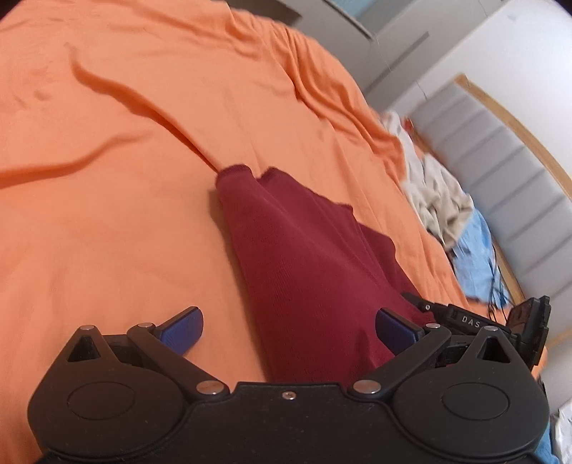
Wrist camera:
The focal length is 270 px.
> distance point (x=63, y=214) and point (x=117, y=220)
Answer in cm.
It's about 4.3 centimetres.
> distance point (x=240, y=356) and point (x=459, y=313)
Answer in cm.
It's about 21.2 centimetres.
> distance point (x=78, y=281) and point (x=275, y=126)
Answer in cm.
It's about 39.4 centimetres.
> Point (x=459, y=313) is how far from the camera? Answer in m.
Close to 0.222 metres.
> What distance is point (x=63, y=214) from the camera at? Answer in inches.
Maybe 5.3 inches.
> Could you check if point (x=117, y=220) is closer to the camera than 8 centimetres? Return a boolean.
false
